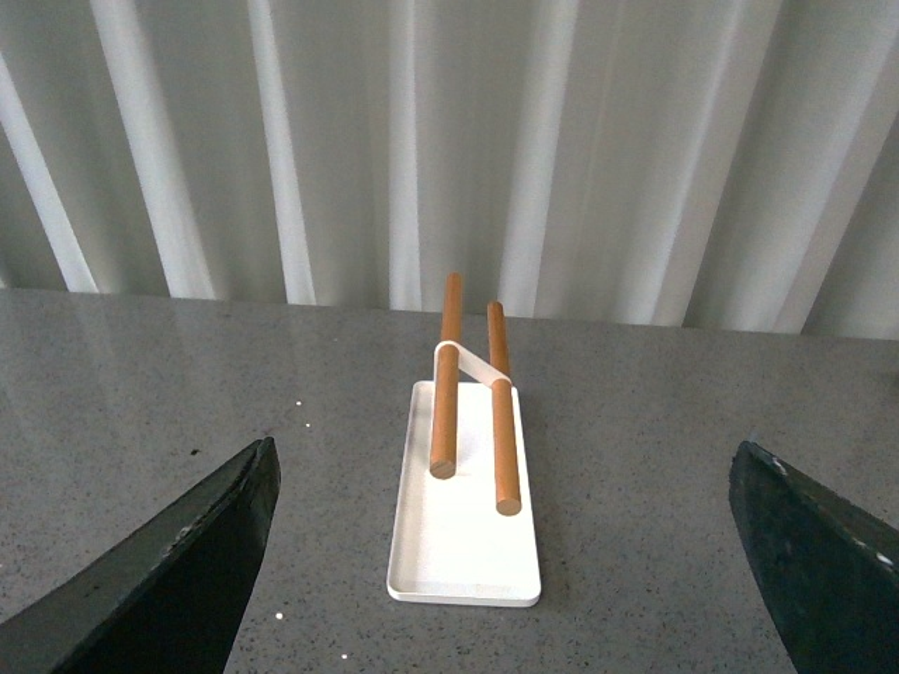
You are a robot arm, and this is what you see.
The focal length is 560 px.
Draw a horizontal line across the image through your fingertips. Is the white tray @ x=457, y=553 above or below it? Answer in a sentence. The white tray @ x=457, y=553 appears below the fingertips in the image.
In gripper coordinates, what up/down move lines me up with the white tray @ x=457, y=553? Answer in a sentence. For the arm to point straight at the white tray @ x=457, y=553, its up/down shift in the tool frame is 0.26 metres down.
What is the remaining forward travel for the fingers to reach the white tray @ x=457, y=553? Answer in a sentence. Along the gripper's pointing direction, the white tray @ x=457, y=553 lies ahead of the fingertips by 0.20 metres.
